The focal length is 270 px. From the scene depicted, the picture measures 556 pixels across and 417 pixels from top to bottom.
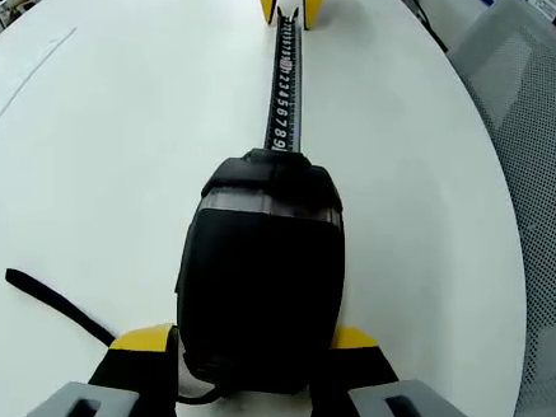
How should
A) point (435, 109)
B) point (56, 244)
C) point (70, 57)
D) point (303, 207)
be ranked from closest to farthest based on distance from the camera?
1. point (303, 207)
2. point (56, 244)
3. point (435, 109)
4. point (70, 57)

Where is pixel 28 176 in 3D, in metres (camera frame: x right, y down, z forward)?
(-0.219, -0.025, 0.161)

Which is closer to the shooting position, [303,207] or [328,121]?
[303,207]

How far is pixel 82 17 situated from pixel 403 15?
1.915 ft

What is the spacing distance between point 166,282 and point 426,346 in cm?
16.0

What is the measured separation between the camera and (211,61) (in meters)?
0.225

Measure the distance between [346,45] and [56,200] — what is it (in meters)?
0.319

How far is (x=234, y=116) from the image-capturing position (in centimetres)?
19.4

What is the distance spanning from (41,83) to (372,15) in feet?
1.551

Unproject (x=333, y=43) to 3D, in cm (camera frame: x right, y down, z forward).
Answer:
(6.5, -17.9, 25.1)

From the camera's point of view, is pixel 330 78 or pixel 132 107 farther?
pixel 330 78

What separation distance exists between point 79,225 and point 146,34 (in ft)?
0.830

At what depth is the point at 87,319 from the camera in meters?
0.120

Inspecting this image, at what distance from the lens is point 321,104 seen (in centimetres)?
20.5

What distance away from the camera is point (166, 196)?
0.533ft

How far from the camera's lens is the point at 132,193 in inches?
6.36

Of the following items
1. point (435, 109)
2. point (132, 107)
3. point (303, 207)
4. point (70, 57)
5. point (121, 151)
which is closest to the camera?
point (303, 207)

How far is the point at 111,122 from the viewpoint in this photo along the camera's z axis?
0.188 m

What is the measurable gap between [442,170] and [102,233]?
252 mm

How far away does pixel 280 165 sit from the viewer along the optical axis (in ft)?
0.264

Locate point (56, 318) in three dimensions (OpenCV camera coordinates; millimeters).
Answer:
(-140, 75, 120)

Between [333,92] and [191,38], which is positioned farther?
[191,38]

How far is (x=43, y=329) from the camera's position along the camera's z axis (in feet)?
0.374
